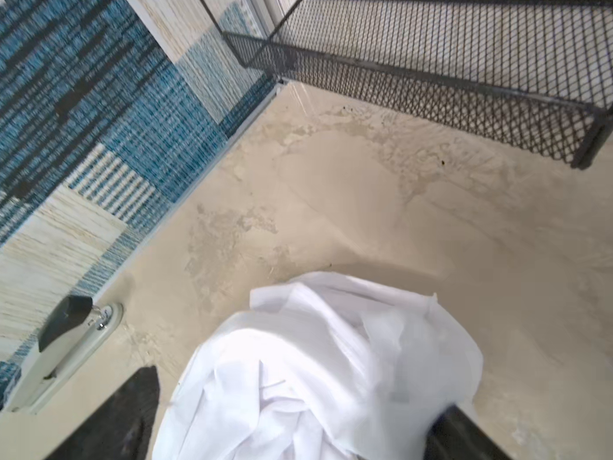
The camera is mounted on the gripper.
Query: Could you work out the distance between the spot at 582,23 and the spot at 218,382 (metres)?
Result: Straight line: 0.344 m.
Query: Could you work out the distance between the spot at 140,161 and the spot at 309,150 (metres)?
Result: Straight line: 0.254 m.
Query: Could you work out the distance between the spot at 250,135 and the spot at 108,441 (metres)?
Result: Straight line: 0.389 m.
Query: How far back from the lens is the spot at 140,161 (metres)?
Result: About 0.413 m.
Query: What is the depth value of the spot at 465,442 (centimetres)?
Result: It's about 7.0 cm away.
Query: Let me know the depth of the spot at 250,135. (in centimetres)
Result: About 41.3 cm from the camera.
